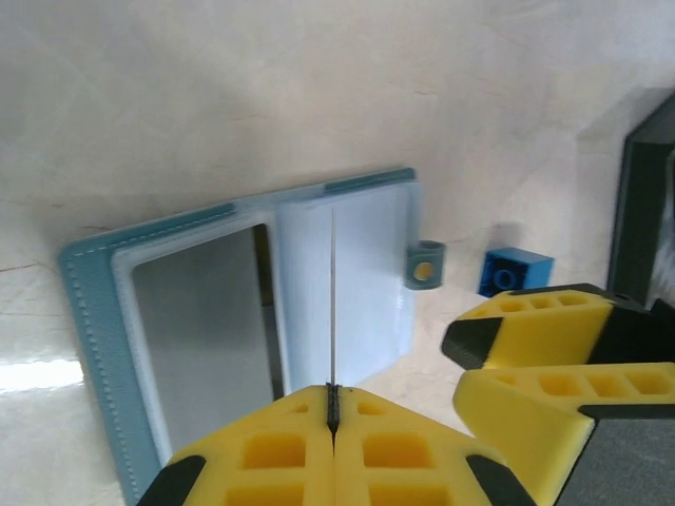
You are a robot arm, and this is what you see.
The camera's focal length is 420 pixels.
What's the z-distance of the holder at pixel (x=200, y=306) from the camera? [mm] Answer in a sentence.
I'd estimate 139mm.
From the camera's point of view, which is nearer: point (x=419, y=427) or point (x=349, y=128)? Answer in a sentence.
Point (x=419, y=427) is closer.
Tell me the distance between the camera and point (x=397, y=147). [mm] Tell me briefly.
Estimated at 199mm.
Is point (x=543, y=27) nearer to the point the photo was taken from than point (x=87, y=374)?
Nope.
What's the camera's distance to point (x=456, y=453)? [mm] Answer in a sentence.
Its depth is about 62mm.
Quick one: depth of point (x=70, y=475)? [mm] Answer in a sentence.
It's 139mm away.
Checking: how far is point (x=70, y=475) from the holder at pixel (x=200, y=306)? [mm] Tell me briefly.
73mm or so.
